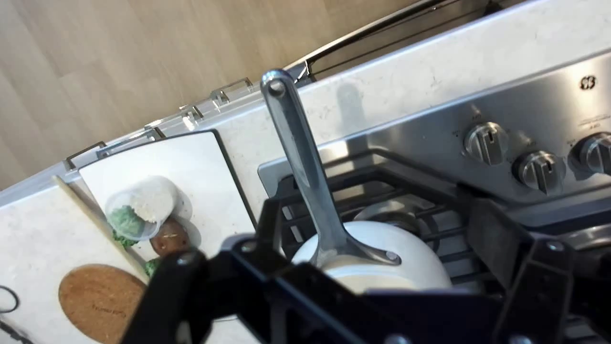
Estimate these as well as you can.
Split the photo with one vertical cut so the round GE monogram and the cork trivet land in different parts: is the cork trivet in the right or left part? left
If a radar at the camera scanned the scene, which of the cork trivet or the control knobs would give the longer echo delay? the cork trivet
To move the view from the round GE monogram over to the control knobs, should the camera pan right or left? left
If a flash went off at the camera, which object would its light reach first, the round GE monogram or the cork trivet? the round GE monogram
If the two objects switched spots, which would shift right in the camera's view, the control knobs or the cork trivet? the cork trivet
